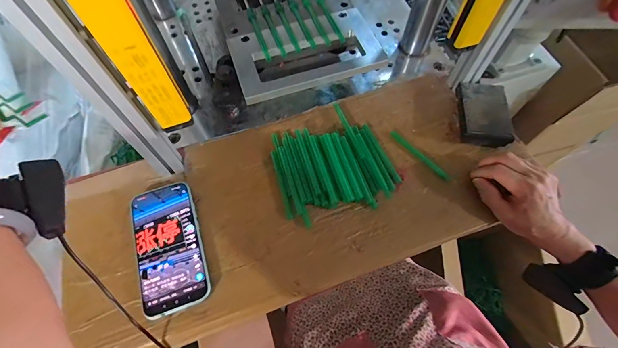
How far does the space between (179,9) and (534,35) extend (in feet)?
2.084

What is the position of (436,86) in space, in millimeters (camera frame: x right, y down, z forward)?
(209, -144, 499)

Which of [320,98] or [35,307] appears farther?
[320,98]

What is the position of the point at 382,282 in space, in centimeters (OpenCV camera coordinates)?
(17.1, 25.1, 70.5)

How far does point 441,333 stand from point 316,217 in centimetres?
29.6

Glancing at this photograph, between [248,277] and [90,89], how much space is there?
256 mm

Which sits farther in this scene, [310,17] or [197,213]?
[310,17]

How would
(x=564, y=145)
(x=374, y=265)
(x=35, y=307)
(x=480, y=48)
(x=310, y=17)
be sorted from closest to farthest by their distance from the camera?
(x=35, y=307) < (x=374, y=265) < (x=480, y=48) < (x=310, y=17) < (x=564, y=145)

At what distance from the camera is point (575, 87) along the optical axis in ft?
1.962

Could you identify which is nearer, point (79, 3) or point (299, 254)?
point (79, 3)

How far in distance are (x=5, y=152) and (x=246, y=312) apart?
2.617 ft

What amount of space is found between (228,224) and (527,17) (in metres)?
0.533

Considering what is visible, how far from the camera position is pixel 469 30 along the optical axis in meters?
0.382

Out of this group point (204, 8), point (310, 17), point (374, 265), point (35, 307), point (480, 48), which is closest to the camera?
point (35, 307)

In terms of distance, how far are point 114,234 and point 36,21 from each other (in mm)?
262

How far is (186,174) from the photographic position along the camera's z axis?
0.431 metres

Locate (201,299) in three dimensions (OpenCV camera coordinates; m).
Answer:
(-0.124, 0.145, 0.351)

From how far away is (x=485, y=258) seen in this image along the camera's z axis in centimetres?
116.9

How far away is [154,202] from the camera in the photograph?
398 millimetres

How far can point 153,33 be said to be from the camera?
369 mm

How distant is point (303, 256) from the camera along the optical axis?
0.385 meters

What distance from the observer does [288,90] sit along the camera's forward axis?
442mm

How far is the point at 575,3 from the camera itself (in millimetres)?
436
